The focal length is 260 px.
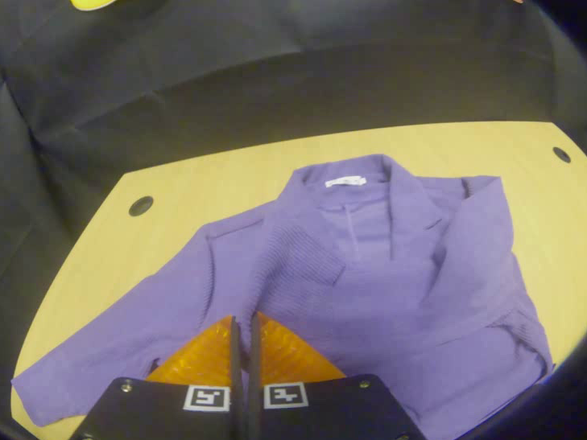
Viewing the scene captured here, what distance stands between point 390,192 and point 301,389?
0.287 m

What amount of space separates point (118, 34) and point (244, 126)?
35.6cm

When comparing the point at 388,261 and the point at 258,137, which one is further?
the point at 258,137

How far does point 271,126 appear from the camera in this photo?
47.2 centimetres

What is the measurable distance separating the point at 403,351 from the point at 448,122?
1.628 ft

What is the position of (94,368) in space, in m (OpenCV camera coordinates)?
(-0.192, 0.186, 0.166)

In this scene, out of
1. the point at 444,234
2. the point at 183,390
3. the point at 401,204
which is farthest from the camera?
the point at 401,204

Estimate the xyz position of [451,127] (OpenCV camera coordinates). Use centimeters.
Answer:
(33.2, -20.0, 42.5)

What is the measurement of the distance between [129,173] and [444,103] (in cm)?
73.9

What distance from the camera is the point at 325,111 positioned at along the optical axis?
17.35 inches

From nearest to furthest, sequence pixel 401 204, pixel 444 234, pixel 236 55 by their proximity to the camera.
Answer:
pixel 444 234 < pixel 401 204 < pixel 236 55

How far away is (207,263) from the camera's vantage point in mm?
283

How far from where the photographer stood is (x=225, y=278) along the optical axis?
0.270 m

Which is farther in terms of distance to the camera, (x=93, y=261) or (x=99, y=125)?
(x=99, y=125)

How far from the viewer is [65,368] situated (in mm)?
156

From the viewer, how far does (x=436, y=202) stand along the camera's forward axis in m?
0.288

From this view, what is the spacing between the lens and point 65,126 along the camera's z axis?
43.6 centimetres

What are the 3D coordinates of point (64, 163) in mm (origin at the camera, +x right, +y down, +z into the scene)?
(-673, -186, 527)

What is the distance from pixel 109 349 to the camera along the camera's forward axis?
0.189 meters

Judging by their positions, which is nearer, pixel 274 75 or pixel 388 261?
pixel 388 261

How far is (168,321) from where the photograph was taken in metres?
0.224

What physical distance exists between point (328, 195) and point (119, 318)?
309mm

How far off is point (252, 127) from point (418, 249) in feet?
1.286
